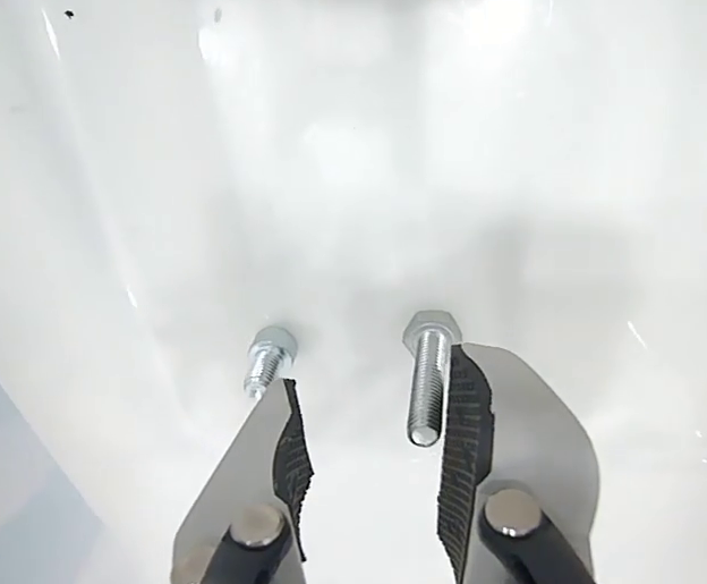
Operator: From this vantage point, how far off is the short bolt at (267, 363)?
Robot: 148 mm
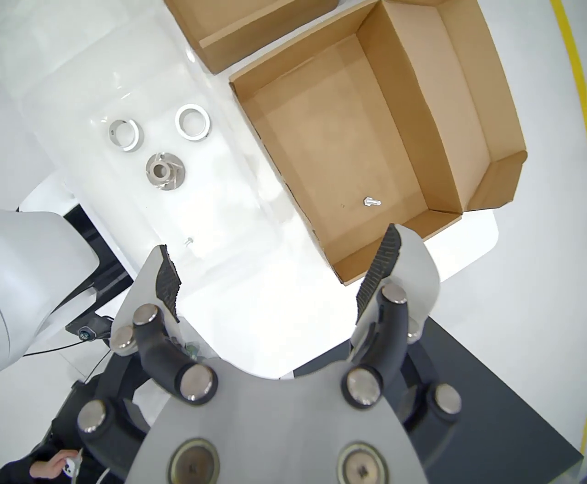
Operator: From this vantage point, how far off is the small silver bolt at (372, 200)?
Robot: 357 mm
